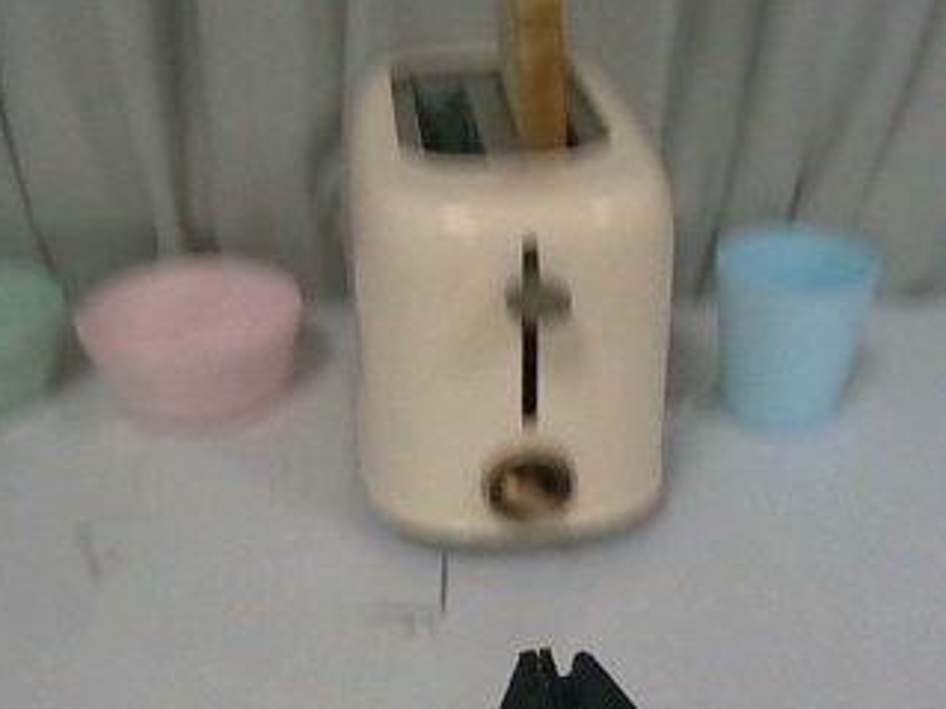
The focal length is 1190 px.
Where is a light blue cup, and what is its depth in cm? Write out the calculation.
Location: (772, 375)
Opposite edges: (797, 226), (797, 428)
Size in the image = 428 - 226 = 202 px
Physical size ≈ 10.4 cm
Distance from the camera = focal length * physical size / size in the image = 1190 * 10.4 / 202 = 61.3 cm
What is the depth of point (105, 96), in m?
0.63
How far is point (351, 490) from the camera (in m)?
0.55
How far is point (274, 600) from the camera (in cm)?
48.8
